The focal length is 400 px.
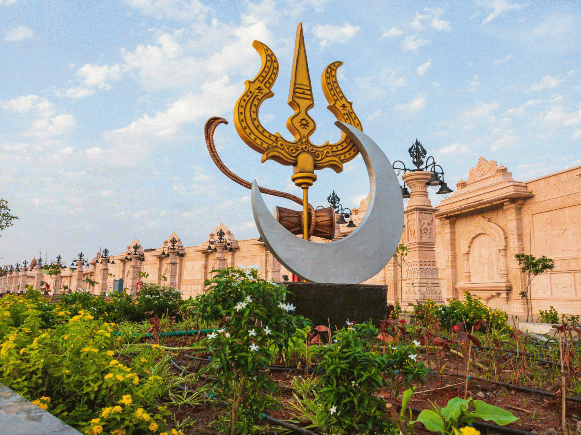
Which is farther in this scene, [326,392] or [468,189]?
[468,189]

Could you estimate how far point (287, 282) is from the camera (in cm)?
492

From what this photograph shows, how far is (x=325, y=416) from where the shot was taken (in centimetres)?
218

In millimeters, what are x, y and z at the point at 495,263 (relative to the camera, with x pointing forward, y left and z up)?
(14457, -7425, -1687)

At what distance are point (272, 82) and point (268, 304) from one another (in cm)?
398

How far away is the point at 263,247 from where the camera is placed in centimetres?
2265

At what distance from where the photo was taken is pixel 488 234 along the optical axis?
14715 millimetres

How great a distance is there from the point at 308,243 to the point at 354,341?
2.71m

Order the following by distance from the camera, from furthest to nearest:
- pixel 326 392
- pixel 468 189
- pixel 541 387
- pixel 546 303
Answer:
pixel 468 189 > pixel 546 303 > pixel 541 387 > pixel 326 392

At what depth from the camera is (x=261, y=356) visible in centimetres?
224

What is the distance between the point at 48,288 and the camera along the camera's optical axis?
4210 cm

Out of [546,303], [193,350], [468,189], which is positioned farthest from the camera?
[468,189]

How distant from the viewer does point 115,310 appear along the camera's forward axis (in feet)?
24.5

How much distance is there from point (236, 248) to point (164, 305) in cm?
1753

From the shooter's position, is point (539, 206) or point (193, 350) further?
point (539, 206)

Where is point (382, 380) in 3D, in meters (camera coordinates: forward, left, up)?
(2.04, -0.47, -0.84)

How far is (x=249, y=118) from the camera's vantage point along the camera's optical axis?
522 cm

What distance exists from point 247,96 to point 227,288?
11.9ft

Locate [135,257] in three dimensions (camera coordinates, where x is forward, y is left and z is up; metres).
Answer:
(30.64, 11.98, -3.05)

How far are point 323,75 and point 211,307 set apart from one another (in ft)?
15.2

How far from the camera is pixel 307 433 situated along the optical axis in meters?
2.21

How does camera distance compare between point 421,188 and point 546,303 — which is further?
point 546,303

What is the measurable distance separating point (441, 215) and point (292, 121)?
12658 millimetres
